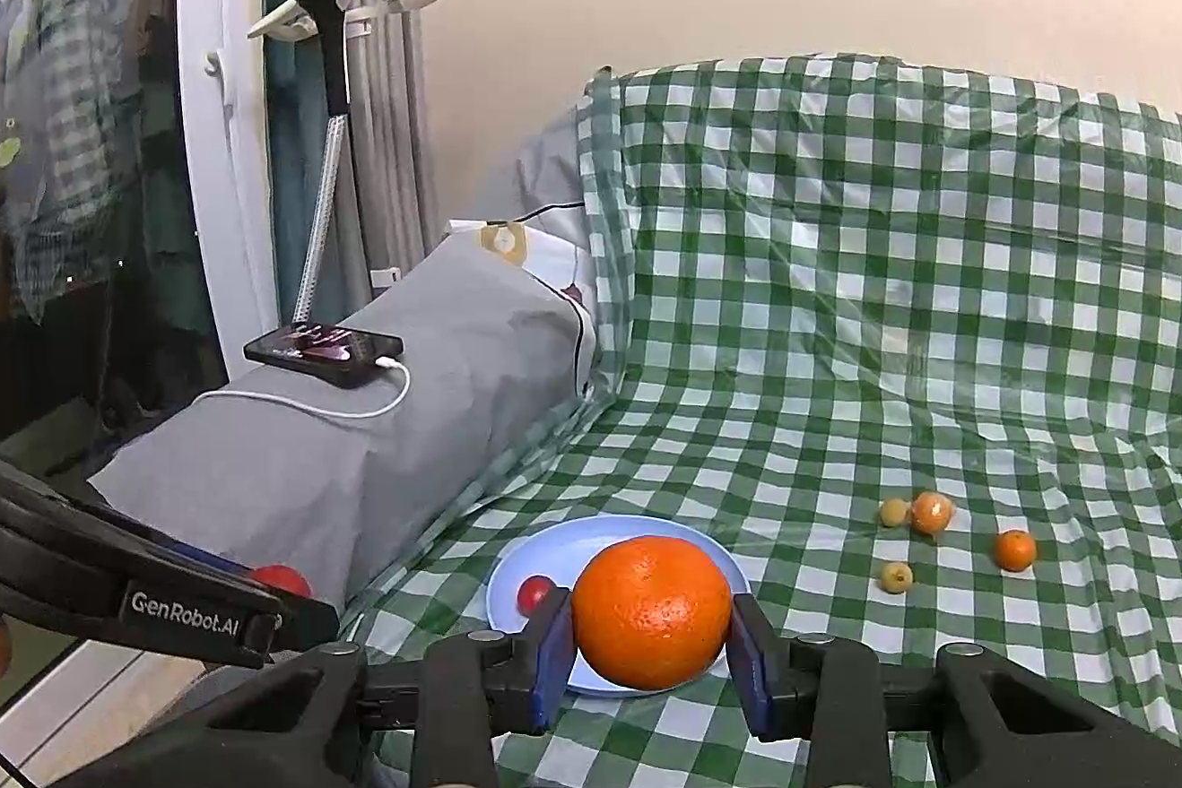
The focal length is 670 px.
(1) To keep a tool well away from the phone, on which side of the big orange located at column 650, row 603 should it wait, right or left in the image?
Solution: right
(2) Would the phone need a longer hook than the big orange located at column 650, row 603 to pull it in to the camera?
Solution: yes
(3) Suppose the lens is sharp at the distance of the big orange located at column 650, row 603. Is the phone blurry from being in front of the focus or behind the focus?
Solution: behind the focus
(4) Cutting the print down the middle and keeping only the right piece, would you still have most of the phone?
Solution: no
